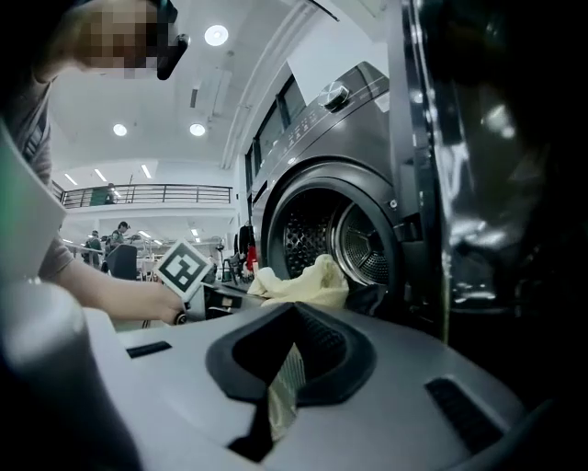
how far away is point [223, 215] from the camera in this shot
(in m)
4.78m
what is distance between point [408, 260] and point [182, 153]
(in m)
6.51m
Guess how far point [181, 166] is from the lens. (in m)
4.21m
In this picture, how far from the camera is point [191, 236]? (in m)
4.59m
